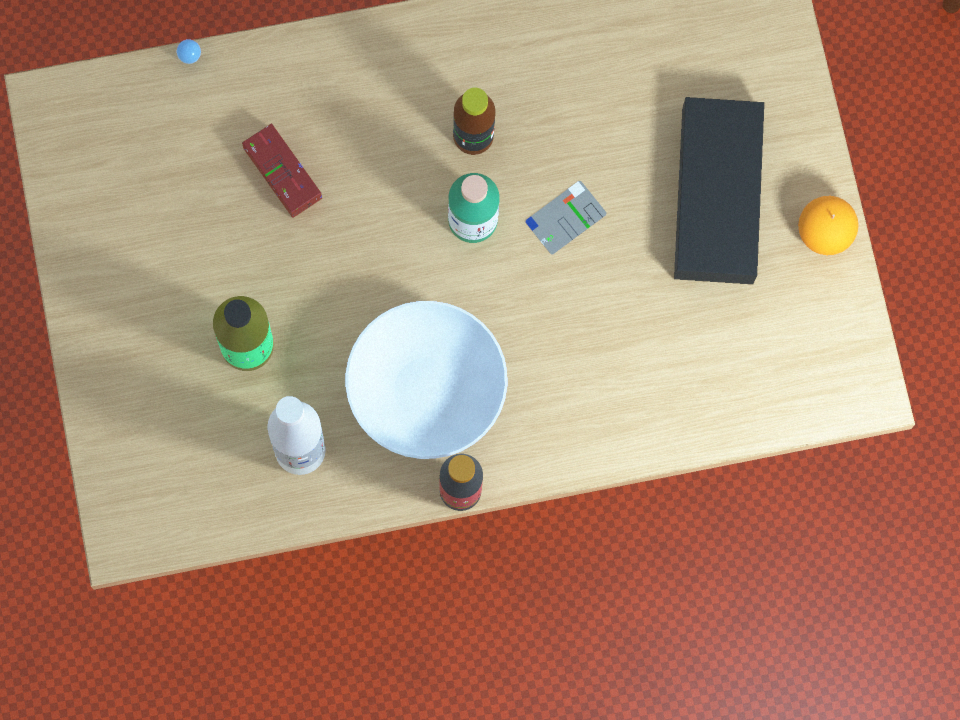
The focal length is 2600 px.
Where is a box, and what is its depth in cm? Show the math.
Pixel: (282, 170)
Edge pixels: (256, 133), (308, 207)
Span in pixels = √((308 − 256)² + (207 − 133)²) = 90 px
Physical span ≈ 11.1 cm
Distance = focal length × physical span ÷ span in pixels = 2600 × 11.1 ÷ 90 = 320.7 cm
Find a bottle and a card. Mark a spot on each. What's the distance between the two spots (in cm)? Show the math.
Bottle: pixel (461, 482), depth ≈ 293.4 cm
Card: pixel (565, 217), depth ≈ 314.4 cm
Gap in the image plane ≈ 33.5 cm
Depth gap = 314.4 − 293.4 = 21.0 cm
Straight-line distance = √(gap in the image plane² + depth gap²) = √(33.5² + 21.0²) = 39.5 cm
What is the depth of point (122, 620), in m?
3.81
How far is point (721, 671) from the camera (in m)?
3.81
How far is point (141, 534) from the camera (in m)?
3.05
